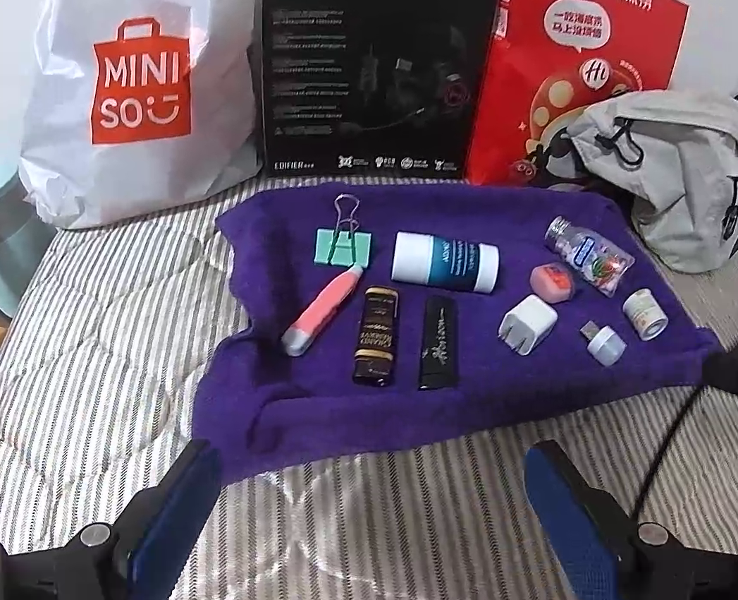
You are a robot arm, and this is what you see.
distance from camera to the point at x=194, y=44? 26.7 centimetres
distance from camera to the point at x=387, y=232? 36.3 centimetres
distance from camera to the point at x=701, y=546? 18.1 centimetres
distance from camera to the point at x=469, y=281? 30.3 centimetres
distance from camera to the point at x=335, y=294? 29.6 centimetres
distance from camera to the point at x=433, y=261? 30.0 centimetres
